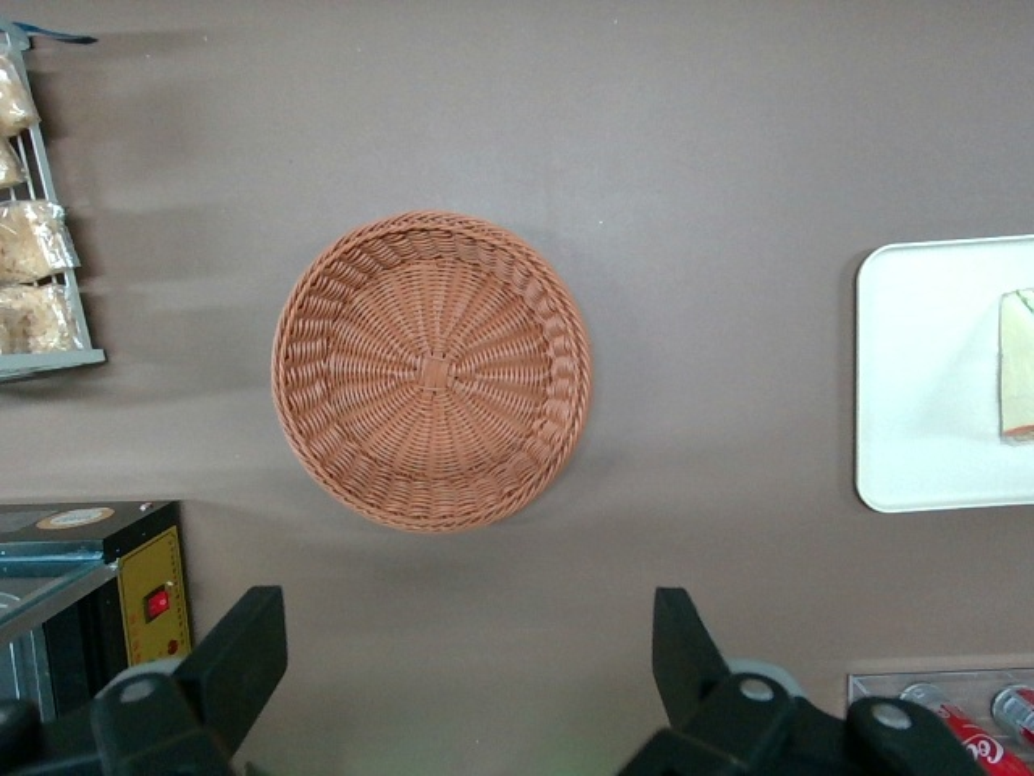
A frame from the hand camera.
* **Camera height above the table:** 620 millimetres.
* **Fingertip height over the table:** 465 millimetres.
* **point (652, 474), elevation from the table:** 0 millimetres.
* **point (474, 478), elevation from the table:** 22 millimetres.
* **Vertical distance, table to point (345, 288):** 23 millimetres.
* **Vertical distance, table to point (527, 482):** 48 millimetres.
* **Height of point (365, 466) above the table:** 20 millimetres.
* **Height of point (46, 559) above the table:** 126 millimetres.
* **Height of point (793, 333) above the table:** 0 millimetres.
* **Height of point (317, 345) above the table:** 23 millimetres.
